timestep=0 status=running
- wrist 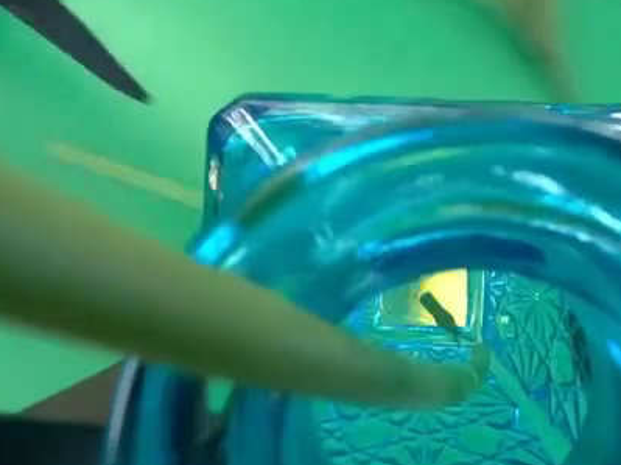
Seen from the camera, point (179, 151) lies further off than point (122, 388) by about 0.324 m.
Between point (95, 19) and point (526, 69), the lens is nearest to point (526, 69).
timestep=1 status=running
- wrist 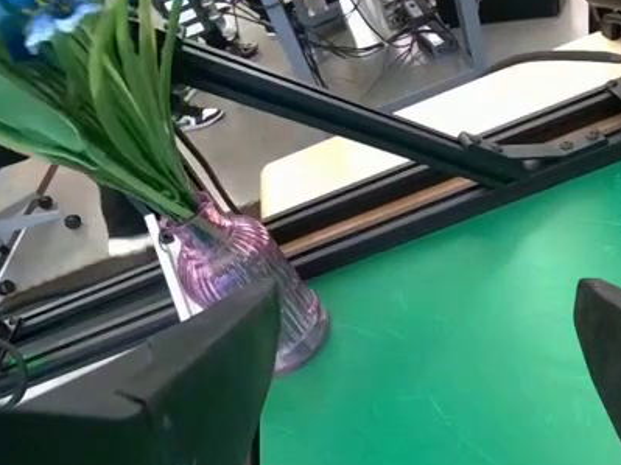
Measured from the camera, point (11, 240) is 2.706 m away.
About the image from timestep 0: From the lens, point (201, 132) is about 0.389 m away.
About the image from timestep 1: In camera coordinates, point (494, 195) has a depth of 0.365 m.
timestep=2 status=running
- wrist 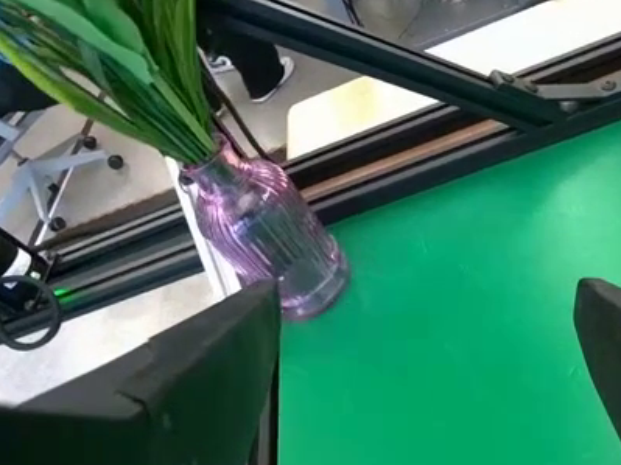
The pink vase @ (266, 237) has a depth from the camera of 0.305 m.
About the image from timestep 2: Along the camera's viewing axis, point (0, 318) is 0.456 m out.
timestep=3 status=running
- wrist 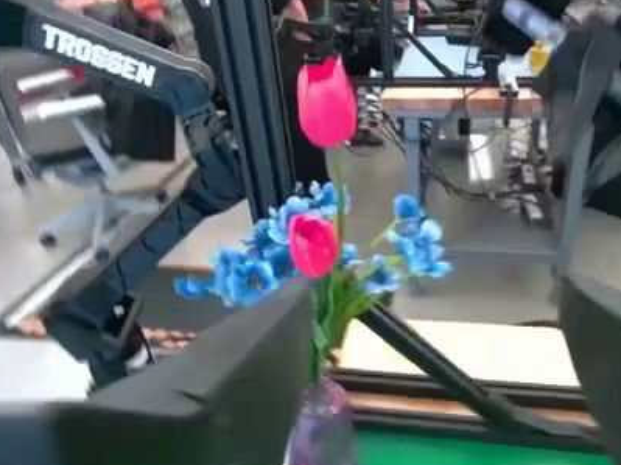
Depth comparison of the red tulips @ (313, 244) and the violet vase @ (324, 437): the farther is the violet vase.
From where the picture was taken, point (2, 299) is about 2.584 m away.
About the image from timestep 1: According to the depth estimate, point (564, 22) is 2.091 m from the camera.
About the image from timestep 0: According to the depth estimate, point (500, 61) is 0.365 m from the camera.
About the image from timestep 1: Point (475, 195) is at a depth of 0.367 m.
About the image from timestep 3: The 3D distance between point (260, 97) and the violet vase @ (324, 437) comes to 0.317 m.
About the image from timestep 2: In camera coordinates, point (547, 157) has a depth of 0.335 m.
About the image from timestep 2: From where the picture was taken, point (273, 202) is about 0.303 m away.
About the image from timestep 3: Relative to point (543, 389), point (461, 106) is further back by 1.076 m.
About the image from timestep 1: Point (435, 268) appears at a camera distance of 0.358 m.
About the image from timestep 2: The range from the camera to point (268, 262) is 0.313 m.
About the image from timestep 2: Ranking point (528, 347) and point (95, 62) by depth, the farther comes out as point (528, 347).
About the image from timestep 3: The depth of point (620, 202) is 2.337 m.
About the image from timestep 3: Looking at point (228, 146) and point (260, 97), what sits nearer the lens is point (260, 97).
